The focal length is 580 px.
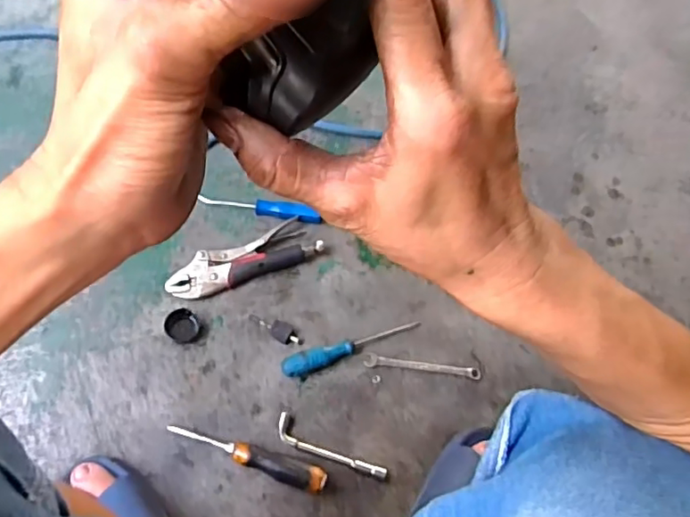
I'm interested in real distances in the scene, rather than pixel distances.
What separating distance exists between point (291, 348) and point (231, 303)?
0.340ft

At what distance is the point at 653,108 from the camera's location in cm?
104.3

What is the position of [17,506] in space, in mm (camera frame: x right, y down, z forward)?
(-152, 116, 271)

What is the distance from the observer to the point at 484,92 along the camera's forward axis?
20.8 cm

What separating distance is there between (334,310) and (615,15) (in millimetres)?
808

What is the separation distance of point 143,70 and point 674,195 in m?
1.00

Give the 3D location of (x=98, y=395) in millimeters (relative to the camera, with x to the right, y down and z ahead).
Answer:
(-304, 169, 717)

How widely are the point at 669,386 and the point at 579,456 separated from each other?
0.05 metres

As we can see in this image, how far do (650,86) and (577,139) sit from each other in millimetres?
197

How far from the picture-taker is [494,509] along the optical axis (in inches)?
11.40

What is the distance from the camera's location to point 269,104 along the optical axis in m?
0.21

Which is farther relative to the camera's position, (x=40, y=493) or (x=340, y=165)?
(x=40, y=493)

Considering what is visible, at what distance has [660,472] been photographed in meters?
0.26

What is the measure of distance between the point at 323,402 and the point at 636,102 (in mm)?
781

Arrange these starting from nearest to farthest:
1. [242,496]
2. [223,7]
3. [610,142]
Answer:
[223,7]
[242,496]
[610,142]

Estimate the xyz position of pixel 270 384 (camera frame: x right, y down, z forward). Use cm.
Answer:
(-9.5, 16.1, 74.3)

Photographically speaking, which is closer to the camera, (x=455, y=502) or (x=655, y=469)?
(x=655, y=469)

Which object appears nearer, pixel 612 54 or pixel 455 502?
pixel 455 502

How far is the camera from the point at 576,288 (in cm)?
25.6

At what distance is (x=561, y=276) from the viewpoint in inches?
10.00

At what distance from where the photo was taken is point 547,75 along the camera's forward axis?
101.7 centimetres

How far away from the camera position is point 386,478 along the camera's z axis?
704mm

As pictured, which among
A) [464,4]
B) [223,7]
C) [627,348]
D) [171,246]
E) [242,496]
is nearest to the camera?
[223,7]
